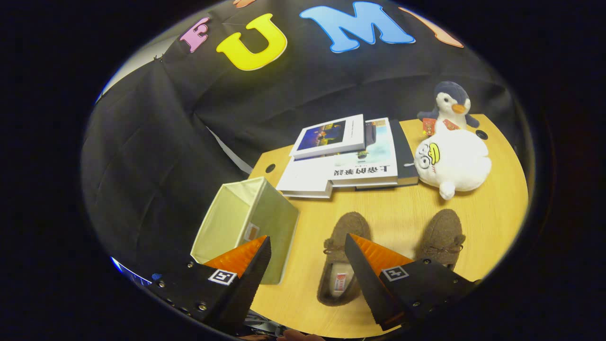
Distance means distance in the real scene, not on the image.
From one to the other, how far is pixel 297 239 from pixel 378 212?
215 mm

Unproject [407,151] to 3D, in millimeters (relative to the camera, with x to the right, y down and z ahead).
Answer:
(254, -73, 332)

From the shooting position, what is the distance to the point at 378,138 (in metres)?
0.373

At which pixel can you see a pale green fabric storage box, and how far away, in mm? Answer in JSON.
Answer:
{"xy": [246, 222], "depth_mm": 264}

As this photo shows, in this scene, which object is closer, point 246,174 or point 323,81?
point 323,81

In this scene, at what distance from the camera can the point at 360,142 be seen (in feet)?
1.167

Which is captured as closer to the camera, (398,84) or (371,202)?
(371,202)

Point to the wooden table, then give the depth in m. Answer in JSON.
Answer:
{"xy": [402, 213], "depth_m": 0.283}

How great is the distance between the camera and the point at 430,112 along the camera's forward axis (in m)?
0.270

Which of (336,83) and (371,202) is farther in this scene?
(336,83)

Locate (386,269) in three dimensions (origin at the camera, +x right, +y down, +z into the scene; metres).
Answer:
(0.048, 0.065, 0.069)

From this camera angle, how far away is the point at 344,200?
1.266 ft

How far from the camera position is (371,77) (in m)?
0.406

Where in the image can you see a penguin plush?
(452, 104)

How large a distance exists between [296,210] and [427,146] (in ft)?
1.236

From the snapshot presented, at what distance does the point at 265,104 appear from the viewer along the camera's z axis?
63.4 cm

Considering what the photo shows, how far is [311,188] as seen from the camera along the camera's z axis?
374mm

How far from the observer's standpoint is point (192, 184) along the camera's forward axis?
2.599 feet

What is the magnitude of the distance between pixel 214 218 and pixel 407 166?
1.747ft

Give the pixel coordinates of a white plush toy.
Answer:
(452, 161)

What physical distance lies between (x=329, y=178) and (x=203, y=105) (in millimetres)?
911
